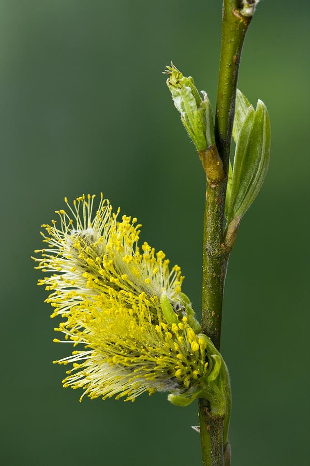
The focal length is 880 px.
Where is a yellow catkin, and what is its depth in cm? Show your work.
Pixel: (116, 306)
Opposite edges: (64, 198), (159, 390)
Size in the image = √((159 - 64)² + (390 - 198)²) = 214 px
Actual size ≈ 3.5 cm
Depth = focal length · actual size / size in the image = 880 · 3.5 / 214 = 14.4 cm
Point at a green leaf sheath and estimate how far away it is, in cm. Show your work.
Pixel: (250, 160)
Opposite edges: (228, 223), (261, 101)
Size in the image = √((261 - 228)² + (223 - 101)²) = 126 px
Actual size ≈ 1.9 cm
Depth = focal length · actual size / size in the image = 880 · 1.9 / 126 = 13.3 cm
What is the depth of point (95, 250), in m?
0.145
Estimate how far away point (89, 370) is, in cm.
14.3
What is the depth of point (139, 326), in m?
0.137
